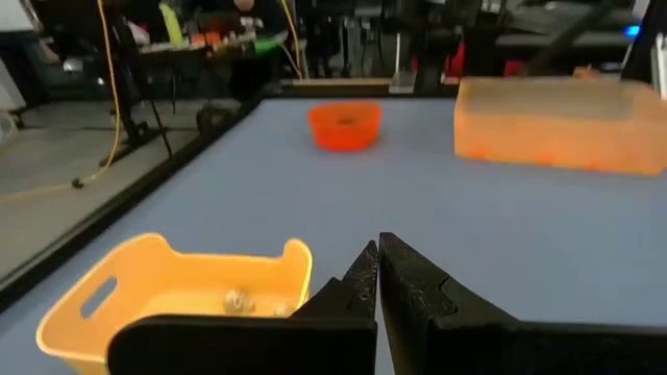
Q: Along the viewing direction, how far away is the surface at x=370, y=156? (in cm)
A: Roughly 49.1 cm from the viewpoint.
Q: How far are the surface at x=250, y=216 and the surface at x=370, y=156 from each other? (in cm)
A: It's about 19.8 cm.
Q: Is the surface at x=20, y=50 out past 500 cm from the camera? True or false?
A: False.
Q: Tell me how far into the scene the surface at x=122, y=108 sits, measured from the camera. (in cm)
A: Its depth is about 256.6 cm.
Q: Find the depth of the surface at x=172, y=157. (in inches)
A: It's roughly 19.6 in from the lens.
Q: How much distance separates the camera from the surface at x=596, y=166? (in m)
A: Roughly 0.412 m.
